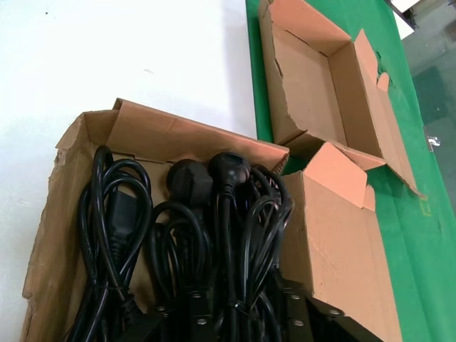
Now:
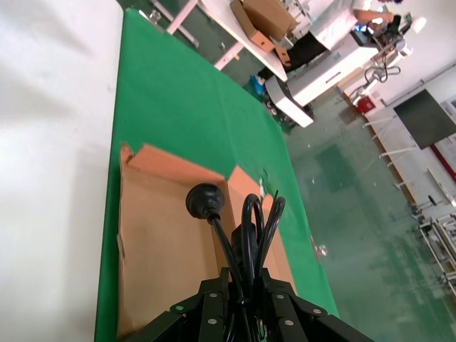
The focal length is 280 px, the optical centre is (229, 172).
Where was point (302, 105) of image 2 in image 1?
[401, 10]
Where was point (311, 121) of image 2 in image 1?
[411, 31]
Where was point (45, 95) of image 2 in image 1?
out of view
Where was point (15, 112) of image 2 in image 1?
out of view
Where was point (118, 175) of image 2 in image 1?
[257, 23]
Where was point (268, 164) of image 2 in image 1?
[381, 48]
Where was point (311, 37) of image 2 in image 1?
out of view
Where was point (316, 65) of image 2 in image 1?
out of view
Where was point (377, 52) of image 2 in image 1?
out of view
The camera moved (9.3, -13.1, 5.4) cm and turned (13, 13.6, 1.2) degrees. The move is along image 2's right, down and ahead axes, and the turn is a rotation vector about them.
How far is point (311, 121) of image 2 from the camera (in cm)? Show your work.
Same point in image 1: (411, 31)
Lens distortion: small
Corrected for the turn = (411, 31) rotated by (-13, -13.6, -1.2) degrees = (316, 112)
Parallax in y = 112 − 121 = -9 px, too small to triangulate
Depth ≈ 329.0 cm
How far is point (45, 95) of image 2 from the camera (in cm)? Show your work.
Same point in image 1: out of view, so can't triangulate
Depth ≈ 38.9 cm
